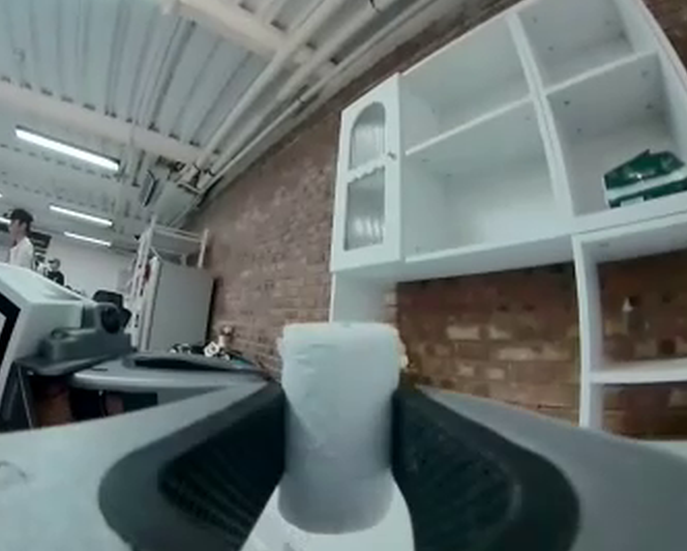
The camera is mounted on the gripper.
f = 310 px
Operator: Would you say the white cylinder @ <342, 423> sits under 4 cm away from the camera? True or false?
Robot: False.
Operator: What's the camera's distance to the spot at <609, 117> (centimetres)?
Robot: 57.7 cm.
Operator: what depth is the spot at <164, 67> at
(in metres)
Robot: 2.100 m.
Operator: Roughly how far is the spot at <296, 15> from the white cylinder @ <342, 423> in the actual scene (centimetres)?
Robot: 233.9 cm.
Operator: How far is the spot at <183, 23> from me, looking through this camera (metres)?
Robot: 1.669 m.
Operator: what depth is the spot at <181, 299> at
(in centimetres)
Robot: 276.6 cm.
